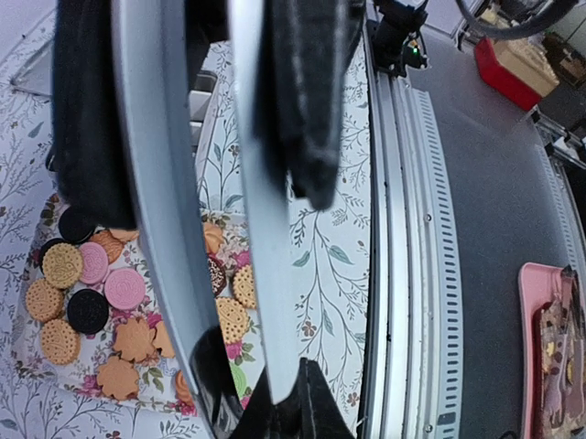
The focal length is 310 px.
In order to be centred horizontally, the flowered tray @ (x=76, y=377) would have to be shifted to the right.
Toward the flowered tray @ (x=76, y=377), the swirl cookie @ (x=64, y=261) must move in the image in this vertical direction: down.
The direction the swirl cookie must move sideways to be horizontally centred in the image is right.
